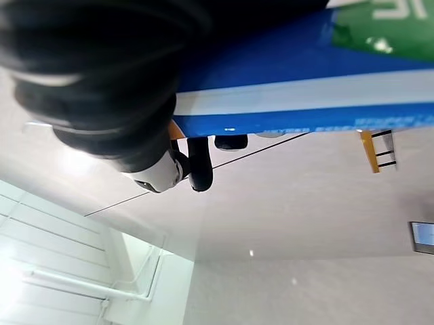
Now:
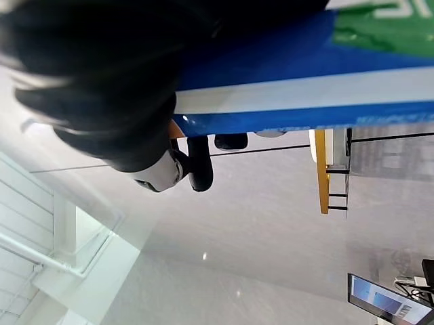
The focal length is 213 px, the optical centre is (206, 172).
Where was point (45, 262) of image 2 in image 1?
[110, 294]
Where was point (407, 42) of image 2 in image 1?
on the gripper
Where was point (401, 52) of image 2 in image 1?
on the gripper
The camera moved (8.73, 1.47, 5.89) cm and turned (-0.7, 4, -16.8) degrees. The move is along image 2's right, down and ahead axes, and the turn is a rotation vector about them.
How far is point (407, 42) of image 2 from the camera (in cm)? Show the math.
Match in image 1: it moves with the camera, so can't triangulate
Depth ≈ 6.0 cm
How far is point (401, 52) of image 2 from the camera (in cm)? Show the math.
Match in image 1: it moves with the camera, so can't triangulate
Depth ≈ 6.1 cm
